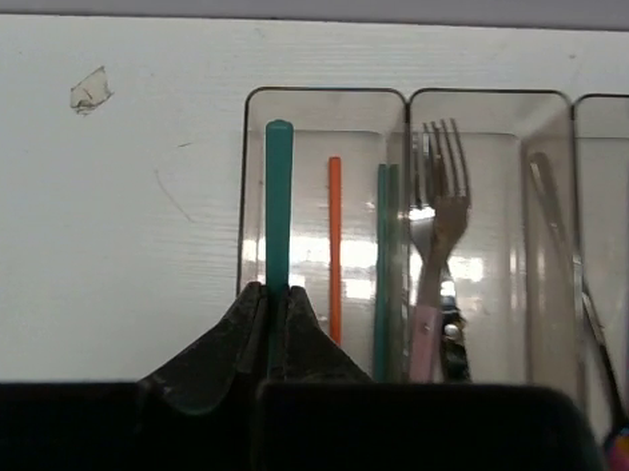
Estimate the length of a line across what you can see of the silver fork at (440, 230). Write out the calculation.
True size ≈ 12.4 cm
Edges: (439, 345), (442, 121)
Size in pixels = √((442 - 439)² + (345 - 121)²) = 224 px
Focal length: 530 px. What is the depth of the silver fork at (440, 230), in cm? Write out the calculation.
Distance from the camera = focal length × true size / size in pixels = 530 × 12.4 / 224 = 29.3 cm
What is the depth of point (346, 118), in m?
0.291
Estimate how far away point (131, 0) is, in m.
0.314
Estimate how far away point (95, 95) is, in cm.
32.4
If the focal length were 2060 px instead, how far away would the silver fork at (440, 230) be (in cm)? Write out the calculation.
Distance from the camera = focal length × true size / size in pixels = 2060 × 12.4 / 224 = 114.0 cm
